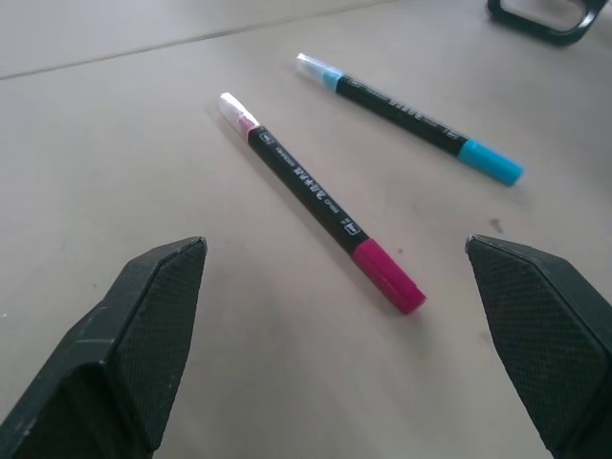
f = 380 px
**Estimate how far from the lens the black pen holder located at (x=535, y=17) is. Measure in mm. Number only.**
306

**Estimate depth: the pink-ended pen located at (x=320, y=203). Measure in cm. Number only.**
15.5

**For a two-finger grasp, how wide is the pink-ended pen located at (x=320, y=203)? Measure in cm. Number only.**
1.0

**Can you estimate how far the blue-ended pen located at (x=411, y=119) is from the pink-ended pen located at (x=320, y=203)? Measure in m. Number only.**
0.086

